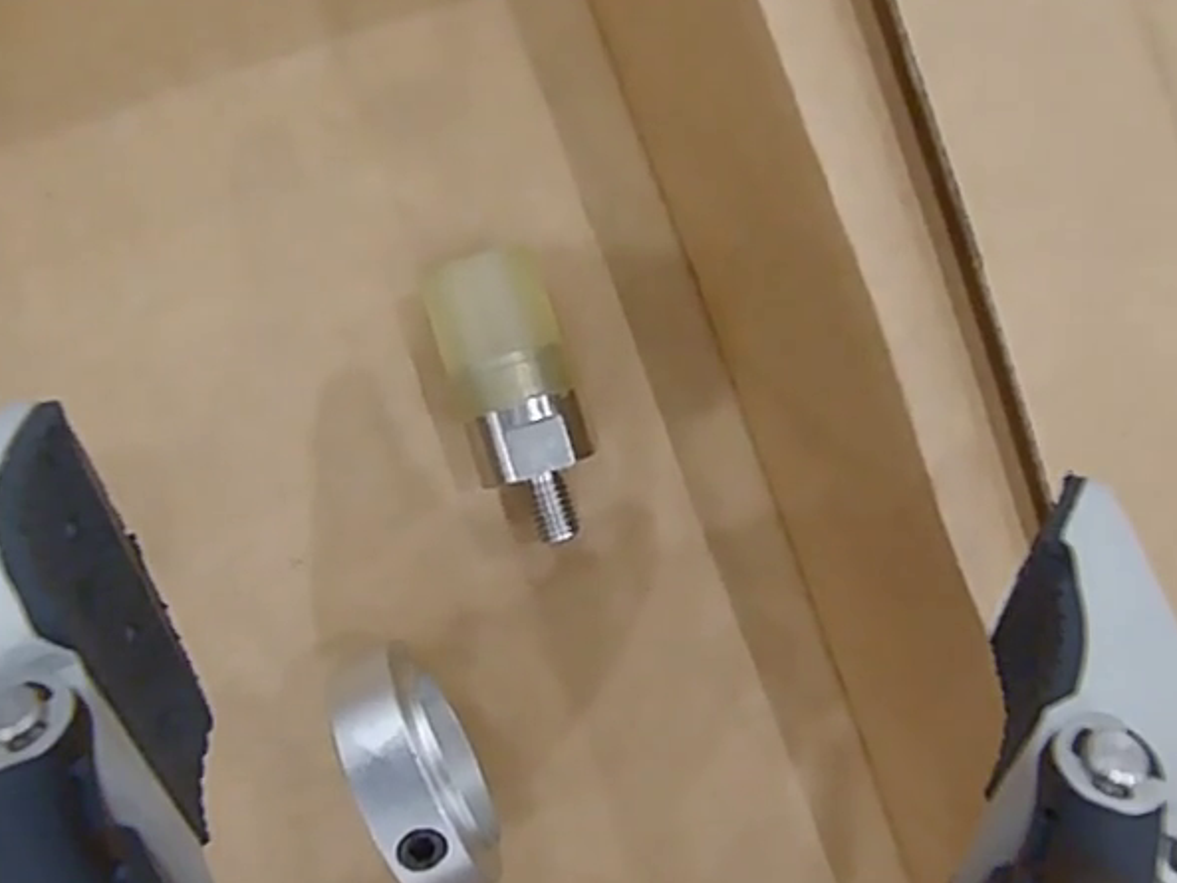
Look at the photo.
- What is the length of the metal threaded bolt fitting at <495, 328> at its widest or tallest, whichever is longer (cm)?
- At its longest, the metal threaded bolt fitting at <495, 328> measures roughly 6.1 centimetres.
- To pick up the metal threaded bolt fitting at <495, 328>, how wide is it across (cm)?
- The span of the metal threaded bolt fitting at <495, 328> from edge to edge is 2.1 centimetres.
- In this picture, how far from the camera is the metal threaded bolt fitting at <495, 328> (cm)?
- From where the picture was taken, the metal threaded bolt fitting at <495, 328> is about 19.0 centimetres away.
